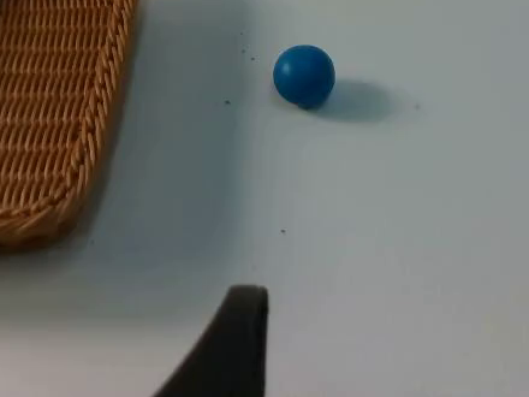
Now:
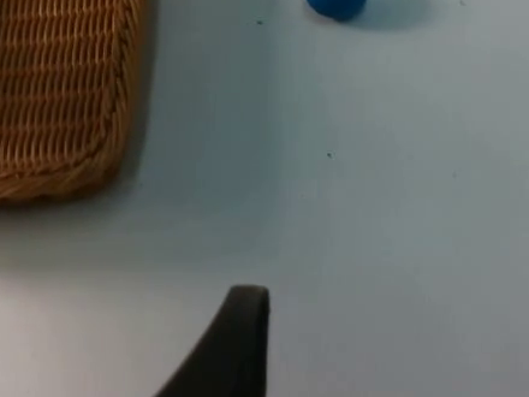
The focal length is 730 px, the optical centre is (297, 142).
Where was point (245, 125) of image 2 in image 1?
[206, 195]
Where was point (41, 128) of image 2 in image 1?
[1, 176]
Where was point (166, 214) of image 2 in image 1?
[118, 273]
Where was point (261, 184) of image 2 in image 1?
[216, 252]
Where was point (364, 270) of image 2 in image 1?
[311, 344]
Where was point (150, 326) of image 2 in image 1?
[89, 385]
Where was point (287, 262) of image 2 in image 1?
hidden
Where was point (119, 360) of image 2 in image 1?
out of view
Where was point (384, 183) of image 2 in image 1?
[336, 262]
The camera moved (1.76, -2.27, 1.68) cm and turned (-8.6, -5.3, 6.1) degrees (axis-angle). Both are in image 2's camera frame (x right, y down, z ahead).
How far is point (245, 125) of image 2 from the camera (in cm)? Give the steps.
Same point in image 1: (206, 195)
Lens distortion: small
Without the rotation = (206, 195) rotated by (8.6, 5.3, -6.1) degrees = (274, 91)
Shift in y = 91 - 125 = -34 px
Pixels from centre = 91 - 142 = -51 px
Depth = (focal length · move down - pixels from centre · move ahead) / shift = (730 · (-2.27) - (-51) · 1.68) / (-34) = (-1657.1 - (-85.68)) / (-34) = -1571.42 / (-34) = 46.2 cm
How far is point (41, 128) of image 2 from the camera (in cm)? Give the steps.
Same point in image 1: (1, 176)
Lens distortion: small
Without the rotation = (1, 176) rotated by (8.6, 5.3, -6.1) degrees = (76, 94)
Shift in x = 76 - 41 = 35 px
Pixels from centre = 76 - 297 = -221 px
Depth = (focal length · move right - pixels from centre · move ahead) / shift = (730 · 1.76 - (-221) · 1.68) / 35 = (1284.8 - (-371.28)) / 35 = 1656.08 / 35 = 47.3 cm
